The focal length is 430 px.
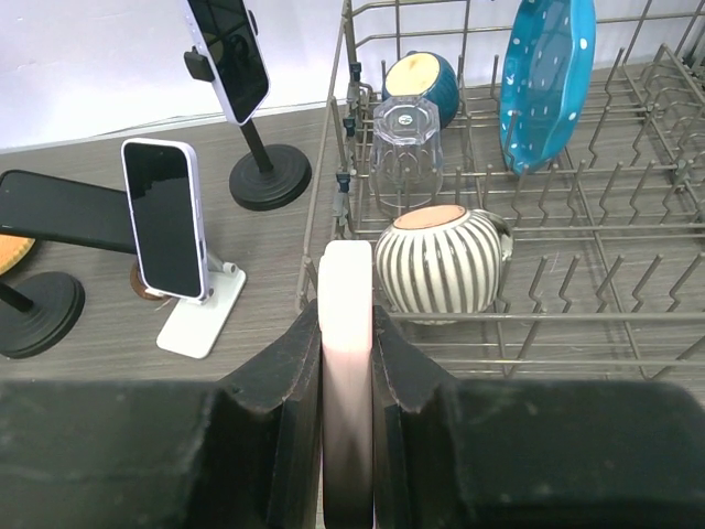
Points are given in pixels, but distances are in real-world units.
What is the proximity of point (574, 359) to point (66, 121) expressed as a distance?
0.84 metres

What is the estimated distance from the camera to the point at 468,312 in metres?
0.33

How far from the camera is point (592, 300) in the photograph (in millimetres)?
413

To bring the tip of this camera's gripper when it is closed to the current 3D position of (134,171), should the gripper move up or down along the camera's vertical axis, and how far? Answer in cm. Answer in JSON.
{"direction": "up", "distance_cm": 10.2}

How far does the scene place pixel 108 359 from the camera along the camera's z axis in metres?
0.47

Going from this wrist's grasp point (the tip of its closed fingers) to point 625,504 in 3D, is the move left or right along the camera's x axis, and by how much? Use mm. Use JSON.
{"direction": "right", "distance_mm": 21}

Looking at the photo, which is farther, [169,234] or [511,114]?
[511,114]

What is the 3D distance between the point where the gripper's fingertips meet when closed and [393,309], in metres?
0.22

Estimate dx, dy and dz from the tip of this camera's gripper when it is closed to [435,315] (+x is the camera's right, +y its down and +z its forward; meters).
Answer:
(0.062, 0.020, 0.165)

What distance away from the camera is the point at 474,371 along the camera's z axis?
362 millimetres

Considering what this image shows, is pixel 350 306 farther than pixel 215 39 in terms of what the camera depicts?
No

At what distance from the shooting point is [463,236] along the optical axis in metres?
0.32

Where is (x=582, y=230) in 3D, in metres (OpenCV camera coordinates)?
(0.230, -0.033, 0.433)

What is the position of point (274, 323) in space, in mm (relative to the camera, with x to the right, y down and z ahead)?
(-84, 63, 458)

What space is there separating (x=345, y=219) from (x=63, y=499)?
0.39m

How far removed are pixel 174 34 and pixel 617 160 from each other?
61.0cm

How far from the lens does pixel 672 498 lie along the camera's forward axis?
0.03 metres

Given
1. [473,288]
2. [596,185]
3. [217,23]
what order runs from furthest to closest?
[596,185] > [217,23] > [473,288]

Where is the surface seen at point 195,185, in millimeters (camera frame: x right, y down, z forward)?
(-138, -68, 375)

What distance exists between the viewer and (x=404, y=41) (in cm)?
58.5

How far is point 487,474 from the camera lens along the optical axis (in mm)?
29

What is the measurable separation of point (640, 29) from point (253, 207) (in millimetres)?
566

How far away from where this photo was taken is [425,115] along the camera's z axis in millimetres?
413

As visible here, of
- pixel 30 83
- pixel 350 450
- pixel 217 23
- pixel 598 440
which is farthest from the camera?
pixel 30 83

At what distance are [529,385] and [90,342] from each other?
0.55m

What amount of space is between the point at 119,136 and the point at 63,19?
0.17 meters

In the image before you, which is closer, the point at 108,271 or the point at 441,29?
the point at 108,271
